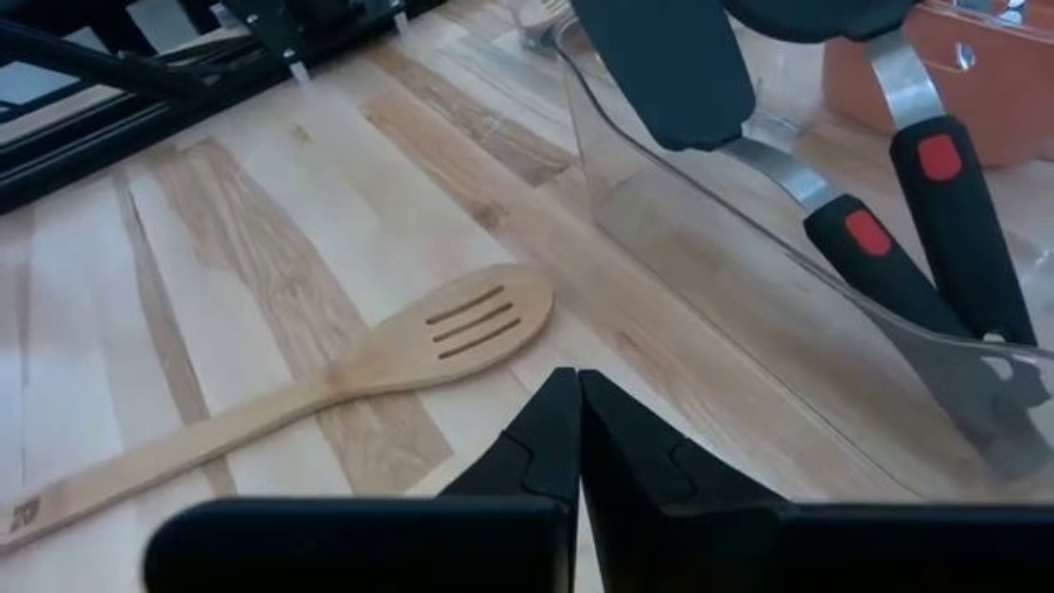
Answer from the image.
The object referred to as the black handle at (931,150) is roughly 9 centimeters long.
The wooden slotted spatula at (470,323) sits 28 centimeters from the camera.
Measured from the camera, the black handle at (931,150) is 22 centimeters away.
